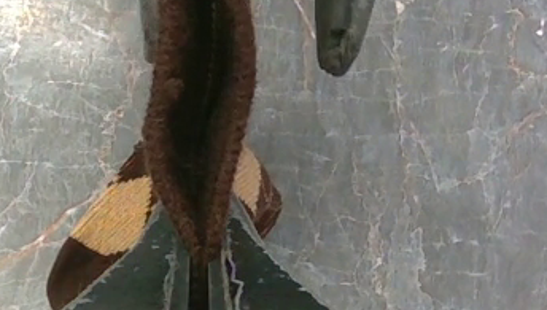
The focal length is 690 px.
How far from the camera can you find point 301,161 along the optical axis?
33.1 cm

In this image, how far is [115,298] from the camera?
86 mm

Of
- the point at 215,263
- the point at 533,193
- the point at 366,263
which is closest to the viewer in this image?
the point at 215,263

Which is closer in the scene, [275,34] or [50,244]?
[50,244]

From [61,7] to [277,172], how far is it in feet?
0.421

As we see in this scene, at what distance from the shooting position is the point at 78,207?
0.994 ft

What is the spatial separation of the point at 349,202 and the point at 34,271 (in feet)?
0.487

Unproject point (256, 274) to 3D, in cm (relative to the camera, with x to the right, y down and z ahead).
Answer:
(-0.3, 1.6, 9.6)

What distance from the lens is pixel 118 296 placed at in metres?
0.086

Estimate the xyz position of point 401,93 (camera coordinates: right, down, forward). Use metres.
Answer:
(0.063, -0.031, 0.349)

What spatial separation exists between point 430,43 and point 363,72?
0.131 feet

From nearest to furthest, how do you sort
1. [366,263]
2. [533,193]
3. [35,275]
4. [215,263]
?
[215,263]
[35,275]
[366,263]
[533,193]

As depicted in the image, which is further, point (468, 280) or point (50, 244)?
point (468, 280)

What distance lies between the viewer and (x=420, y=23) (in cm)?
35.7

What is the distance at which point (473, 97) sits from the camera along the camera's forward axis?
359 mm

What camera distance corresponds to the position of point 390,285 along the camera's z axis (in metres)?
0.334

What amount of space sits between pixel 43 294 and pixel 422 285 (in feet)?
0.577

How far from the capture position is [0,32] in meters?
0.304

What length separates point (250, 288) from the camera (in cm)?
9.0

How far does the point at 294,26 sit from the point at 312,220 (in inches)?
3.75

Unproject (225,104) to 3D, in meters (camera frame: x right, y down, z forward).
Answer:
(-0.007, -0.008, 0.102)

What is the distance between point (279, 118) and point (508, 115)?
120mm

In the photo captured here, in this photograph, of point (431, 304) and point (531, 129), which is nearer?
point (431, 304)
